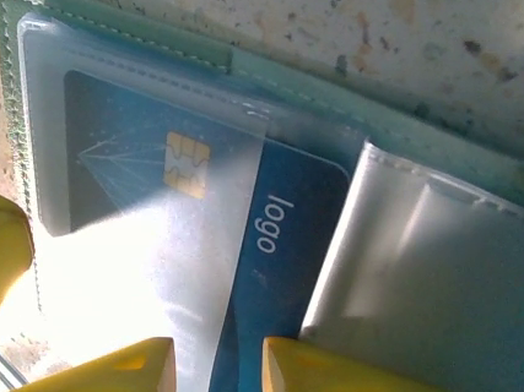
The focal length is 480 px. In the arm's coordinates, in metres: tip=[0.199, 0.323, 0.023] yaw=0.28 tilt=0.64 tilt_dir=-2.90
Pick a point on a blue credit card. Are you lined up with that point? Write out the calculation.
Blue credit card: pixel (185, 252)
Going straight down, the gripper lands at: (232, 347)
Gap right in the picture ~ -0.011 m
Gap up in the picture ~ 0.019 m
Picture right, in the arm's axes = (cos(yaw), sin(yaw)) = (cos(0.28), sin(0.28)) = (0.961, 0.276)
Picture up, in the arm's axes = (-sin(yaw), cos(yaw)) = (-0.276, 0.961)
Move = gap right * picture right + gap up * picture up = -0.011 * (0.961, 0.276) + 0.019 * (-0.276, 0.961) = (-0.016, 0.015) m
New position = tip + move = (0.199, 0.323) + (-0.016, 0.015) = (0.183, 0.338) m
Length of the move = sqrt((-0.016)**2 + 0.015**2) = 0.022 m
Lined up (within 0.02 m)? 0.022 >= 0.02, so no
